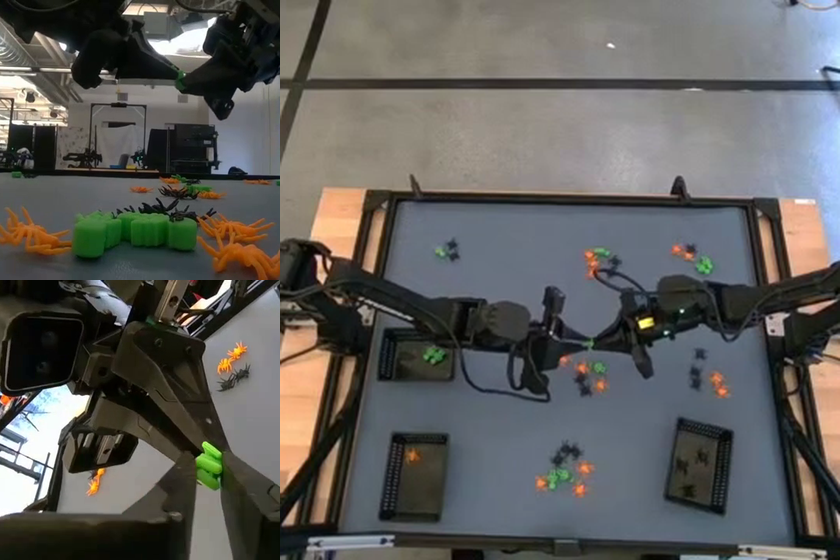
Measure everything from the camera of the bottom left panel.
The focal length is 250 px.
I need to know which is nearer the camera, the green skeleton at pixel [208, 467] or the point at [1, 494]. The green skeleton at pixel [208, 467]
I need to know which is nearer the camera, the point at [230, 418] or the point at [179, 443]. The point at [179, 443]
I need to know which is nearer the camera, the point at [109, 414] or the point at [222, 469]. The point at [222, 469]
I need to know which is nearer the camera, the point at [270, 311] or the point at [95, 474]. The point at [270, 311]
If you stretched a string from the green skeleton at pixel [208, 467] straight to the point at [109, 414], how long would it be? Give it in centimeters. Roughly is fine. 8 centimeters
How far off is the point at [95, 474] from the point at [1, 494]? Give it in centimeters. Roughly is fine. 343 centimeters
